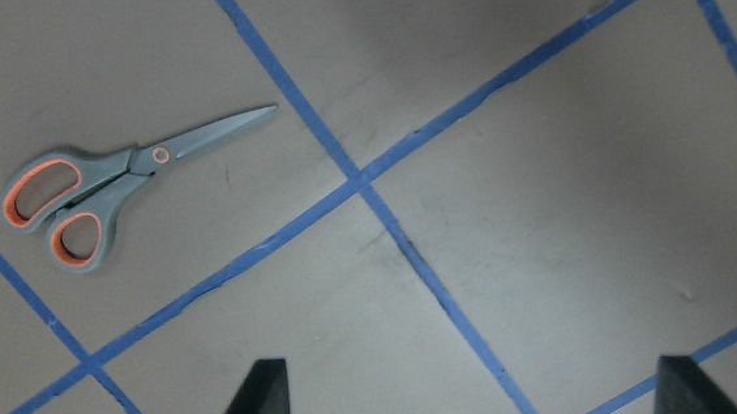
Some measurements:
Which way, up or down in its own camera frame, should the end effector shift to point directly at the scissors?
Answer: To line up on the scissors, the camera view shows the gripper should go up.
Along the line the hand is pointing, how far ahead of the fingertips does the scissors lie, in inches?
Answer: Along the gripper's pointing direction, the scissors lies ahead of the fingertips by 9.6 in.
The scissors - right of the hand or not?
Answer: no
